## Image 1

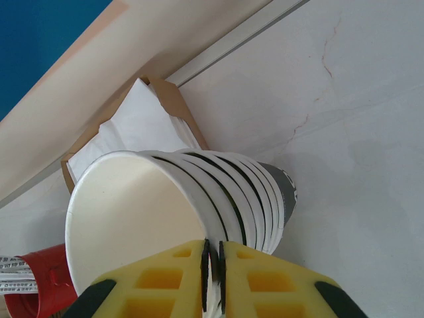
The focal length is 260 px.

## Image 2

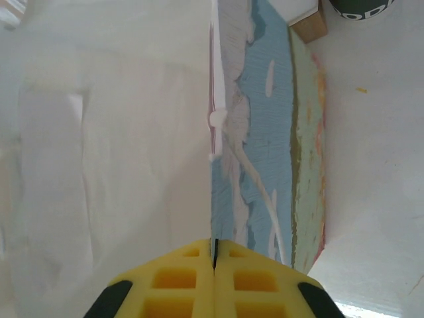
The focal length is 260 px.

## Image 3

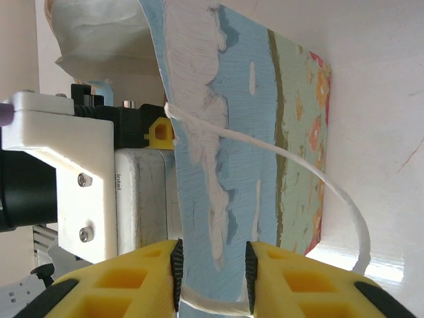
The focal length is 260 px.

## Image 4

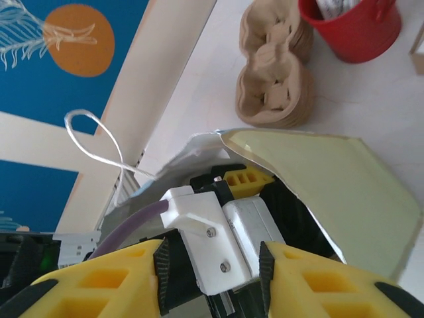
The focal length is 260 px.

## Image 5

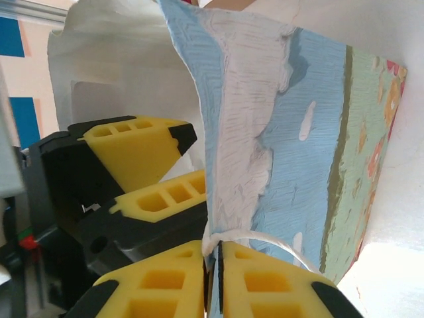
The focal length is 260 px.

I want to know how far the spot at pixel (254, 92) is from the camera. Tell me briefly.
96 mm.
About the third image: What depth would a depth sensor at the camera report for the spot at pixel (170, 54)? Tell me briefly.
Roughly 104 mm.
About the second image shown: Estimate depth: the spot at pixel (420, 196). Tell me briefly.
Around 264 mm.
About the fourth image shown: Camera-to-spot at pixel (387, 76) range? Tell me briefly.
Its depth is about 353 mm.
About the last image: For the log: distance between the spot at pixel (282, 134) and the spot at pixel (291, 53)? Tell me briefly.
Somewhere around 35 mm.
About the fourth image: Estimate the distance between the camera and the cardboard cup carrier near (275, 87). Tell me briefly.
It's 417 mm away.
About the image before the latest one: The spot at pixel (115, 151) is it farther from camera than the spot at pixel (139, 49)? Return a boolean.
True
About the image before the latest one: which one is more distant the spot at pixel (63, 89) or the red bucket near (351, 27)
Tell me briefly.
The farther one is the spot at pixel (63, 89).
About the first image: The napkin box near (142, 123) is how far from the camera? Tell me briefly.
It's about 325 mm away.
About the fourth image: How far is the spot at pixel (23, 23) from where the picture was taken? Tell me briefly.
Roughly 547 mm from the viewpoint.
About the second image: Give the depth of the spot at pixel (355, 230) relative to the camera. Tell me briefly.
It's roughly 296 mm from the lens.
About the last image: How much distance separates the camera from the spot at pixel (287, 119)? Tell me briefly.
Somewhere near 118 mm.
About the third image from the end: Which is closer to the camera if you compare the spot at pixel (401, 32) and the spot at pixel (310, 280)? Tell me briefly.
The spot at pixel (310, 280), I think.
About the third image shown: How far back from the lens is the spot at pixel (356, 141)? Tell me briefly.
291 mm, roughly.
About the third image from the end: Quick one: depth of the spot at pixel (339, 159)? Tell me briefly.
About 302 mm from the camera.
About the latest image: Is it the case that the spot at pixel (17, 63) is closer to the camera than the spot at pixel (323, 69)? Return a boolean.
False
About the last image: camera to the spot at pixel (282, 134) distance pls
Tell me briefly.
119 mm, roughly.
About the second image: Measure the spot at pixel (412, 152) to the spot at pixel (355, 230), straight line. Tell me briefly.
That's roughly 102 mm.
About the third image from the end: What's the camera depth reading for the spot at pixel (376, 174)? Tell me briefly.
Around 283 mm.
